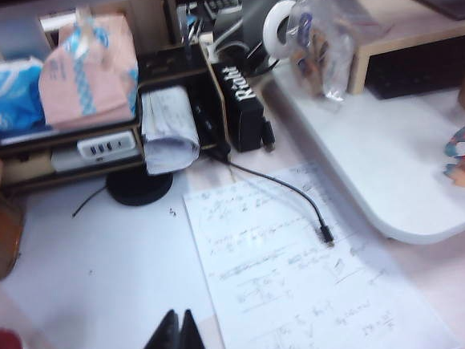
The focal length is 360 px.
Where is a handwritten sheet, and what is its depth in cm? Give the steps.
Position in the image: (297, 302)
Opposite edges: (213, 304), (389, 256)
Size in the image = √((389 - 213)² + (304 - 256)²) = 182 px
Physical size ≈ 21.3 cm
Distance = focal length · physical size / size in the image = 360 · 21.3 / 182 = 42.1 cm
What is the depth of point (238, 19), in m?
0.826
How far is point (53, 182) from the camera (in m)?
0.537
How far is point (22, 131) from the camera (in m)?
0.488
